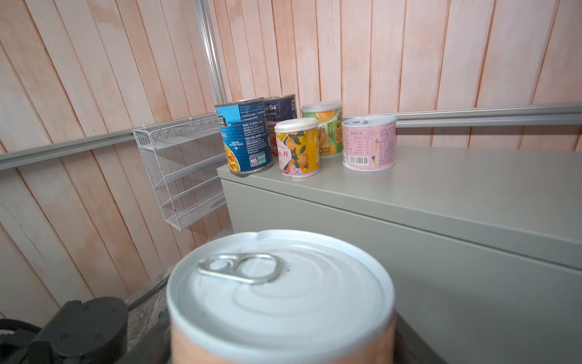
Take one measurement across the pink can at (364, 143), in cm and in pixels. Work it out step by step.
Real span ≈ 7.0 cm
Edges: (343, 143), (395, 143)
Apparent span = 395 - 343 = 52 px
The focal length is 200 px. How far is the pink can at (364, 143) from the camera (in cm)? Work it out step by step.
Depth = focal length * real span / apparent span = 200 * 7.0 / 52 = 26.9 cm
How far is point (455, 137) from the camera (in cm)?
45.3
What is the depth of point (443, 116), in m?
0.425
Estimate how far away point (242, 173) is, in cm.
34.7
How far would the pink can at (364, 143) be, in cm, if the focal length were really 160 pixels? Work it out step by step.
Depth = focal length * real span / apparent span = 160 * 7.0 / 52 = 21.5 cm
